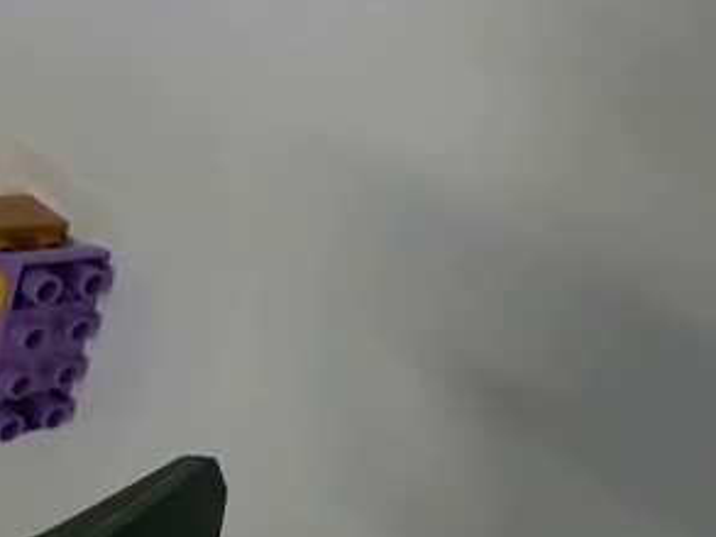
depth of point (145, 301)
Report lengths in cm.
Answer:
29.0 cm.
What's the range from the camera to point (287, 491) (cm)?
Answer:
Point (287, 491) sits about 26.6 cm away.
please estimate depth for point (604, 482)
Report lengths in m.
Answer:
About 0.210 m from the camera.
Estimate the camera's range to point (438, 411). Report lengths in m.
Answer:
Close to 0.235 m.
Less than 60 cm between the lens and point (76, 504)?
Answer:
Yes.
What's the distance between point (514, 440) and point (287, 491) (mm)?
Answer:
Just about 73 mm.
